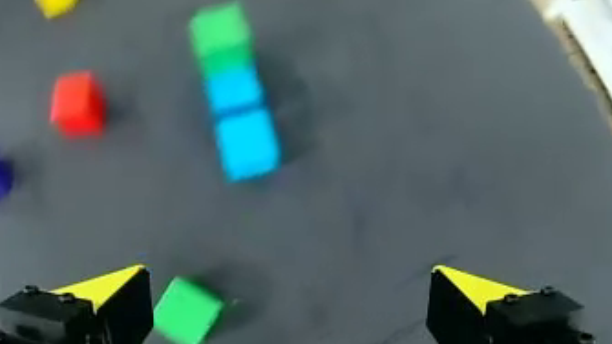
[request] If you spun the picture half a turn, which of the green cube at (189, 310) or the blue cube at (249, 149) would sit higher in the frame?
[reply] the green cube
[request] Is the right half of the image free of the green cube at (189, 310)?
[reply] yes
